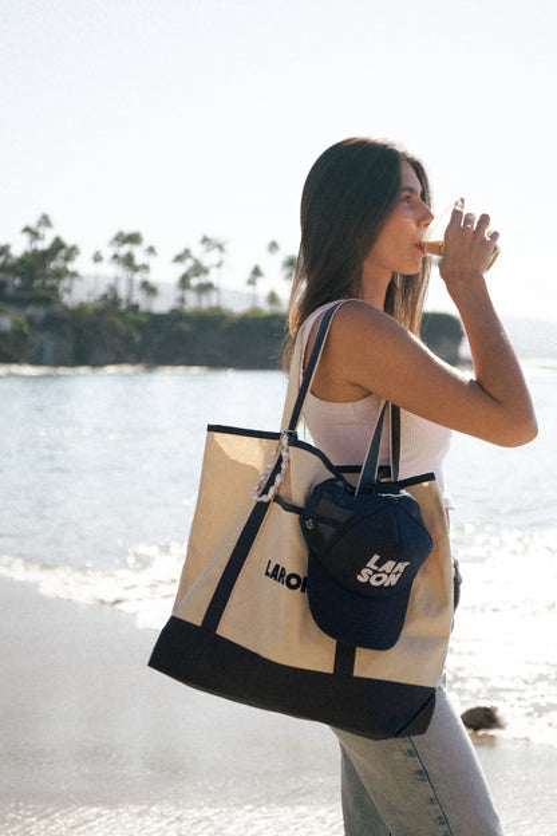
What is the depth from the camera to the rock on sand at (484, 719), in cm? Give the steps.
Edges: (462, 722), (499, 715)
Physical span across the line of sight ≈ 15.8 cm
Span in pixels = sqrt((499 - 462)^2 + (722 - 715)^2) = 38 px
Focal length ≈ 950 px
Depth = focal length * physical span / span in pixels = 950 * 15.8 / 38 = 395.0 cm
